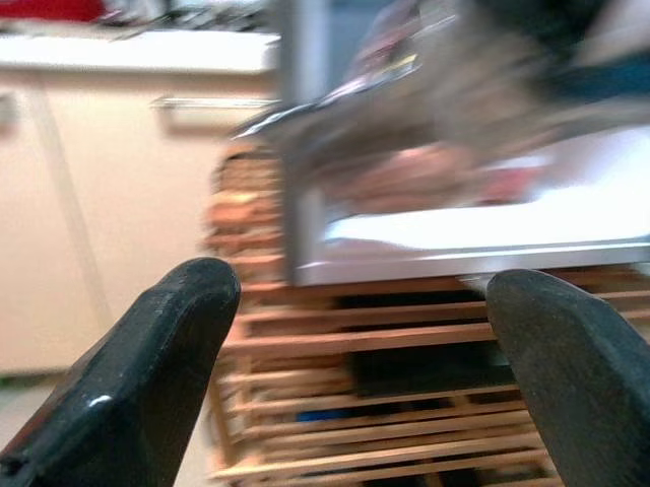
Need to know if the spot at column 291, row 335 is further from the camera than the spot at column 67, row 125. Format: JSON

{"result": false}

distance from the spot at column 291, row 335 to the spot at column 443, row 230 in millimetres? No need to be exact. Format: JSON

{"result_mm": 188}

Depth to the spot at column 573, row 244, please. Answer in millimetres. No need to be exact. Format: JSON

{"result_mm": 442}

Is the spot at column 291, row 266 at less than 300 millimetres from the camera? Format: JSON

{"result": false}

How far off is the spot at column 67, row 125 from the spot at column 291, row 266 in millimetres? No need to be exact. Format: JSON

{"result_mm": 571}

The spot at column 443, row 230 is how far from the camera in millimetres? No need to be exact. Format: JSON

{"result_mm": 425}

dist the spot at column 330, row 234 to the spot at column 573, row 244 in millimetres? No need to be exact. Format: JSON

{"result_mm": 270}

